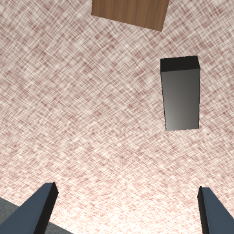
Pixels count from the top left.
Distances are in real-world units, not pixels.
The distance separating point <165, 3> and point <9, 118> is roughly 22.5 cm.
The distance separating the box @ <181, 92> and point <195, 92> is roughly 1.3 cm.
The distance separating point <163, 73> and point <8, 35> is roughly 14.5 cm.
The distance separating point <13, 104> and point <144, 180> is roughly 19.1 cm.
